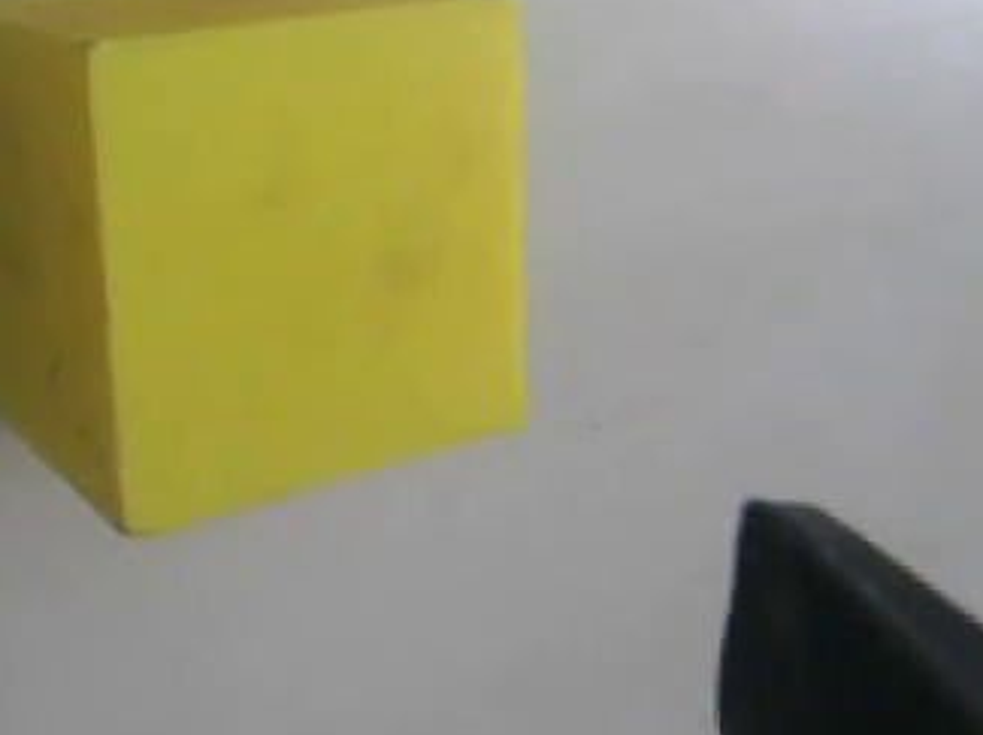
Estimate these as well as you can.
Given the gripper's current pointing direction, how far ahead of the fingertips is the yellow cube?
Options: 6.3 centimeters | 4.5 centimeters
6.3 centimeters
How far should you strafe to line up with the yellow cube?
0.7 centimeters left
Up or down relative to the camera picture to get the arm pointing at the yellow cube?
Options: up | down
up
